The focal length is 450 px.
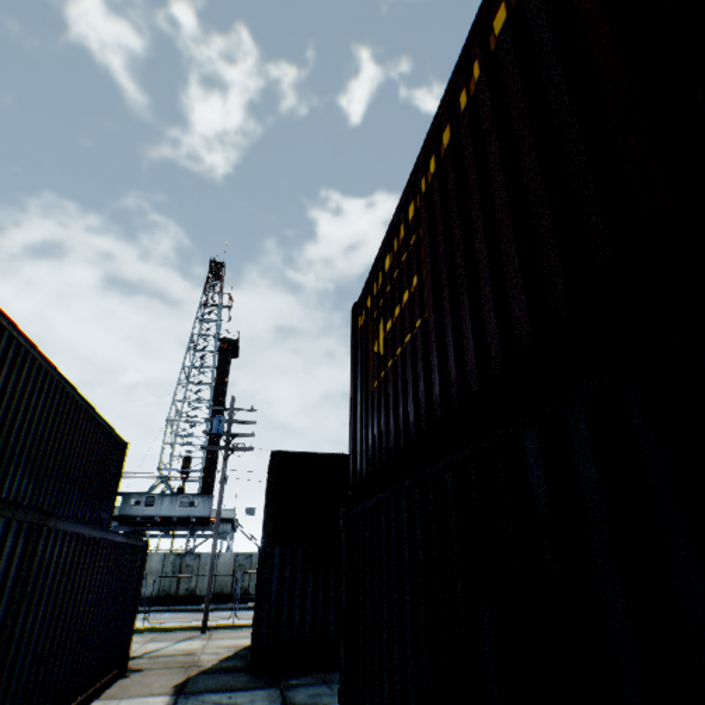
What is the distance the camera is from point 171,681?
1001 cm

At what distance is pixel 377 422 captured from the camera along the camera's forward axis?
5031 millimetres

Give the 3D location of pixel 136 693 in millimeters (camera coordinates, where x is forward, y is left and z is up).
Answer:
(9168, 4366, -6956)

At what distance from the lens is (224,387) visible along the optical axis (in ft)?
158

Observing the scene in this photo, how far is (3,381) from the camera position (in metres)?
7.54

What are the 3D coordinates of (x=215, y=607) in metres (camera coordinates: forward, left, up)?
(29.54, 8.95, -16.86)

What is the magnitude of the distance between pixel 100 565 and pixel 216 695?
11.4 ft

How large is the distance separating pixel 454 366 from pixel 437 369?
12.2 inches

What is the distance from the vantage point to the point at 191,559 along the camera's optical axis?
3306 cm

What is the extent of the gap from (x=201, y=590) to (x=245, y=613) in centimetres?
655

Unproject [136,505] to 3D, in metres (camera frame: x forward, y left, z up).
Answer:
(36.75, 17.26, -12.39)

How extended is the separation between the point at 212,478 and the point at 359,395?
41.9 m

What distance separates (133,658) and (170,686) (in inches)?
167

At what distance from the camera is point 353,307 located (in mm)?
6935

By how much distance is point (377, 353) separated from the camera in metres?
5.38

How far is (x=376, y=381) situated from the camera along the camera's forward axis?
5288mm

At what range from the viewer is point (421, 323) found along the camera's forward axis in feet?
12.8

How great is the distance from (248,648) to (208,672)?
3.54 m
